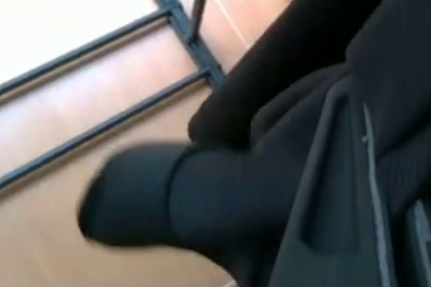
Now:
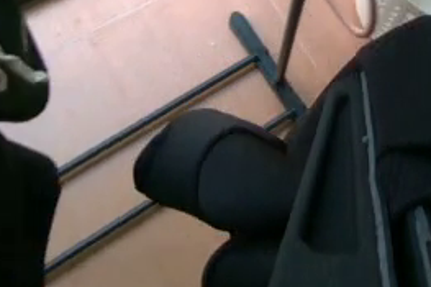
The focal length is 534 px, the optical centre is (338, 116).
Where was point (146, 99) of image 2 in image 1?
[38, 49]
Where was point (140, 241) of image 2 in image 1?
[23, 207]
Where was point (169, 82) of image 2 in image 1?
[67, 32]
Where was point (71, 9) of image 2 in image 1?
out of view
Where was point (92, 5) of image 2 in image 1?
out of view
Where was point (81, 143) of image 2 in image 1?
out of view
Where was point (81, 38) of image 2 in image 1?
out of view
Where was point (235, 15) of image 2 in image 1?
out of view
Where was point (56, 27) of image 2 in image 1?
out of view
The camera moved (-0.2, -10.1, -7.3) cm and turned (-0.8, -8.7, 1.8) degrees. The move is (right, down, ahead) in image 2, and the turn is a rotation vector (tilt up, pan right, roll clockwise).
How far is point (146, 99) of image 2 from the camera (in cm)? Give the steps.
In image 1: (38, 49)
Lens distortion: small
Corrected for the turn = (38, 49) rotated by (0.8, 8.7, -1.8) degrees = (135, 54)
Parallax in y = 54 - 99 = -45 px
Pixels from centre = 54 - 116 = -62 px
Depth = (focal length · move down - pixels from centre · move ahead) / parallax = (534 · (-10.1) - (-62) · (-7.3)) / (-45) = (-5393.4 - 452.6) / (-45) = -5846 / (-45) = 129.9 cm
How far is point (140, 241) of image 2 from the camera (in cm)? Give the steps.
In image 1: (23, 207)
Lens distortion: too large to triangulate
Estimated depth ≈ 120.4 cm
